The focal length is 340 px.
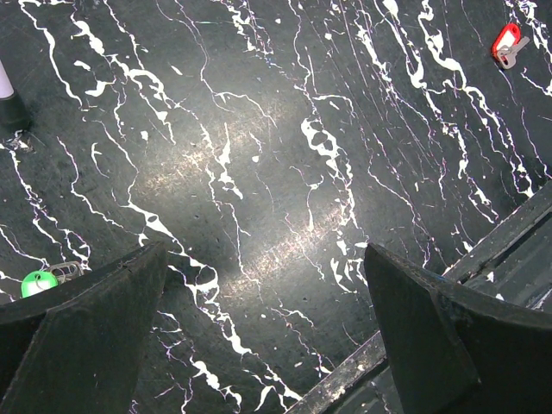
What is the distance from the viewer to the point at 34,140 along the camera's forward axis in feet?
0.801

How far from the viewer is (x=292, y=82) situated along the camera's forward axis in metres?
0.300

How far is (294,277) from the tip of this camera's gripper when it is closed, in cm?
15.2

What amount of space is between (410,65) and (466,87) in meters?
0.071

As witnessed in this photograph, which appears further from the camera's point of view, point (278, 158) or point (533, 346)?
point (278, 158)

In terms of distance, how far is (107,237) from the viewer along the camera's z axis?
0.837 ft

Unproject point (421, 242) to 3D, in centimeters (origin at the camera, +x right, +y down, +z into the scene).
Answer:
(14.9, 3.2, 33.1)

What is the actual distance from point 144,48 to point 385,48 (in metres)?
0.224

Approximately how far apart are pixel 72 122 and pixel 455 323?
0.899 feet

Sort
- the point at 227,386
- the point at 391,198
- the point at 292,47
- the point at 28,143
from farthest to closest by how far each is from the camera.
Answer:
the point at 391,198, the point at 292,47, the point at 227,386, the point at 28,143

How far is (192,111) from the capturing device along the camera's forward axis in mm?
276

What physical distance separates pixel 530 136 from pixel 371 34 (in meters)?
0.221

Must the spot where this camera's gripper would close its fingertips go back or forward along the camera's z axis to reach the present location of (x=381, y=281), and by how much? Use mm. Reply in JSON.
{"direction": "back", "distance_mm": 22}

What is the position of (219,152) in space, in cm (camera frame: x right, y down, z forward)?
(-4.1, -4.8, 28.0)

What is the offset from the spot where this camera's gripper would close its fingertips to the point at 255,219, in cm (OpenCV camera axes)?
(-1.0, -1.0, 13.7)

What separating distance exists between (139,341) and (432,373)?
0.095 metres

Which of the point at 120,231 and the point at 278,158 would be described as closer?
the point at 120,231

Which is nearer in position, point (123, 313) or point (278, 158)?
point (123, 313)

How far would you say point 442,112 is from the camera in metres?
0.344

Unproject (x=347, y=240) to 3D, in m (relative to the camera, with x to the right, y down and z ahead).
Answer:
(0.071, 0.028, 0.309)

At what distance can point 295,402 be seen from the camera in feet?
0.955

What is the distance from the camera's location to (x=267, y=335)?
11.27 inches

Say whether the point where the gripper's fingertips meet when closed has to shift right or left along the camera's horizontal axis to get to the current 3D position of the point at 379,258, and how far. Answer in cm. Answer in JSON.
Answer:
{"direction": "right", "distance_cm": 4.4}

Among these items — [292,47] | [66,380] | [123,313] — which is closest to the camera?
[66,380]

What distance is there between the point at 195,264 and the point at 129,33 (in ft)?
0.625

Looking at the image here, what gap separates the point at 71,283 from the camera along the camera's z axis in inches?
3.75

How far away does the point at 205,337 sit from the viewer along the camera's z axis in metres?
0.272
